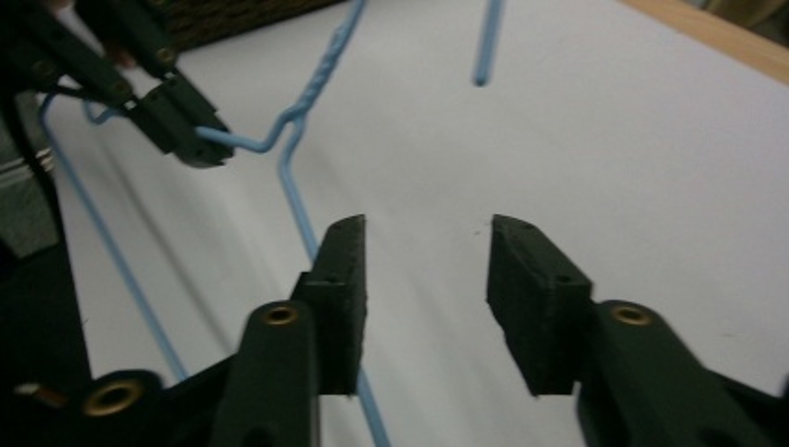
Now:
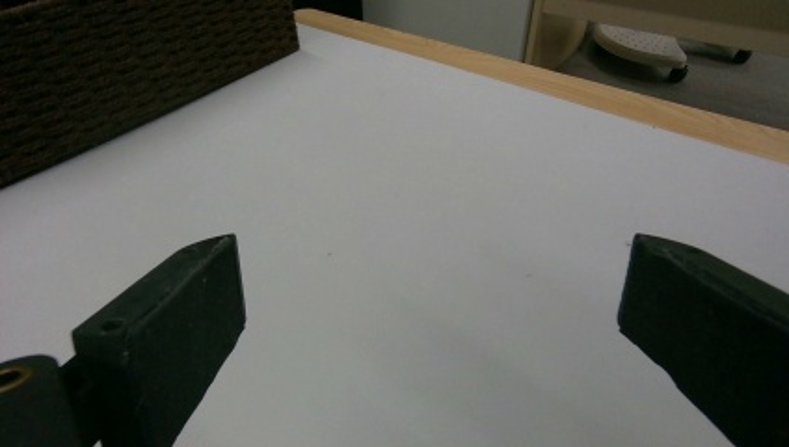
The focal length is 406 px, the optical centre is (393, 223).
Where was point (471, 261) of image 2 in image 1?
[652, 293]
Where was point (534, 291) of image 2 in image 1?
[734, 359]
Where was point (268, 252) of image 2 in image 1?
[407, 210]
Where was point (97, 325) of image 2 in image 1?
on the gripper
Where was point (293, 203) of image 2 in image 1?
[440, 157]
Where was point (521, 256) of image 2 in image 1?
[721, 305]
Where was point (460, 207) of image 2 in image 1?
[645, 216]
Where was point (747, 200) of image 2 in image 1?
out of view
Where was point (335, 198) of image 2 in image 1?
[491, 163]
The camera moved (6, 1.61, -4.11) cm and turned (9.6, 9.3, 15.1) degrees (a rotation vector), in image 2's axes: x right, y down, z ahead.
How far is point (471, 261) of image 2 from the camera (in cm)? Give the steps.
Match in image 1: (652, 293)
Lens distortion: small
Corrected for the turn = (652, 293) rotated by (-9.6, -9.3, -15.1) degrees = (590, 297)
Parallax in x = 590 − 471 = 119 px
Pixels from centre = 590 − 393 = 197 px
Depth = (focal length × move right − pixels from centre × move ahead) ÷ parallax = (406 × 6 − 197 × (-4.11)) ÷ 119 = (2436 − (-809.67)) ÷ 119 = 3245.67 ÷ 119 = 27.3 cm
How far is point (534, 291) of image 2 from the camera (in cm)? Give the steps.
Match in image 1: (734, 359)
Lens distortion: small
Corrected for the turn = (734, 359) rotated by (-9.6, -9.3, -15.1) degrees = (677, 336)
Parallax in x = 677 − 534 = 143 px
Pixels from centre = 677 − 393 = 284 px
Depth = (focal length × move right − pixels from centre × move ahead) ÷ parallax = (406 × 6 − 284 × (-4.11)) ÷ 143 = (2436 − (-1167.24)) ÷ 143 = 3603.24 ÷ 143 = 25.2 cm
